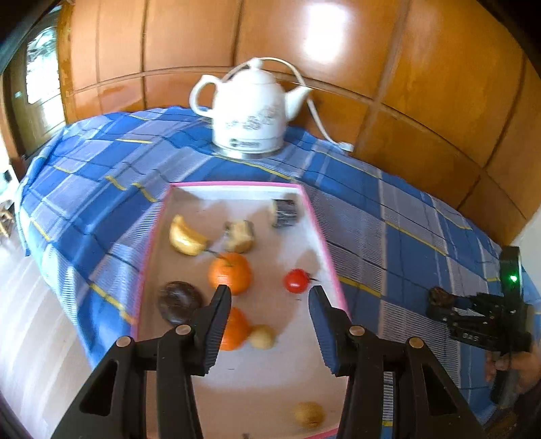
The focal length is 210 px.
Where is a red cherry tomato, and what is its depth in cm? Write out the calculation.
Position in the image: (297, 279)
Edge pixels: (291, 292), (302, 269)
Span in pixels = √((302 − 291)² + (292 − 269)²) = 25 px
Real span ≈ 2.5 cm
Depth = focal length × real span / span in pixels = 210 × 2.5 / 25 = 21.0 cm
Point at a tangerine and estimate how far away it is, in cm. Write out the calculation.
Position in the image: (230, 268)
Edge pixels: (210, 266), (251, 279)
Span in pixels = √((251 − 210)² + (279 − 266)²) = 43 px
Real span ≈ 4.1 cm
Depth = focal length × real span / span in pixels = 210 × 4.1 / 43 = 20.0 cm
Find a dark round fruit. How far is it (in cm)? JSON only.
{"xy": [179, 299], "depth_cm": 16.6}
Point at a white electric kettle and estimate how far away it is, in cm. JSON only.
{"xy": [250, 113], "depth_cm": 31.6}
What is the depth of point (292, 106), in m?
0.345
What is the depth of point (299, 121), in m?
0.489
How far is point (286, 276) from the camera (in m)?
0.205
